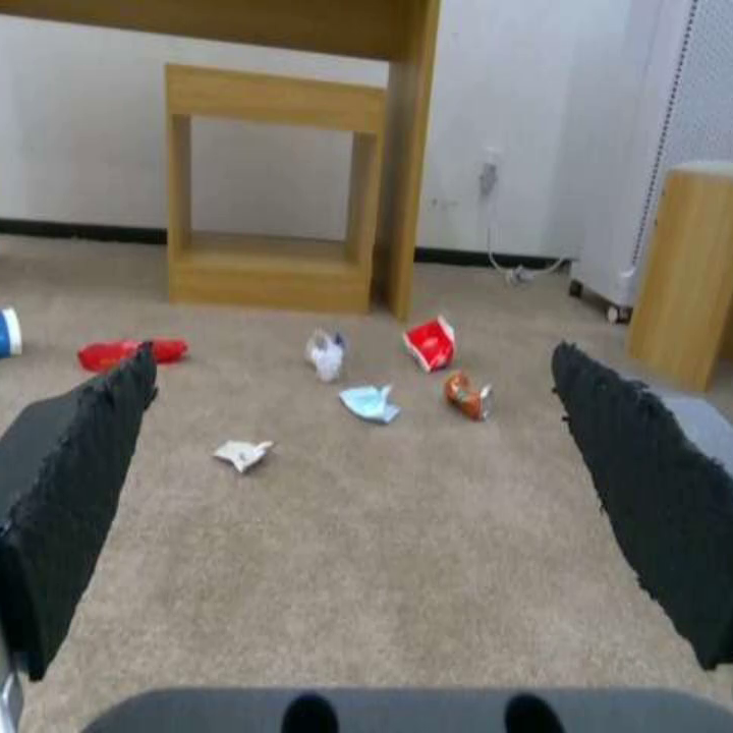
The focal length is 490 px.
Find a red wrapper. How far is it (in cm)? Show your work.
Location: (429, 342)
Edges: (423, 323), (443, 367)
Apparent span = sqrt((443 - 423)^2 + (367 - 323)^2) = 48 px
Actual span: about 12.4 cm
Depth = focal length * actual span / apparent span = 490 * 12.4 / 48 = 126.6 cm
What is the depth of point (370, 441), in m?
0.890
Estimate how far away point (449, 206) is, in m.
1.999
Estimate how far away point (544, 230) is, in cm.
206.3
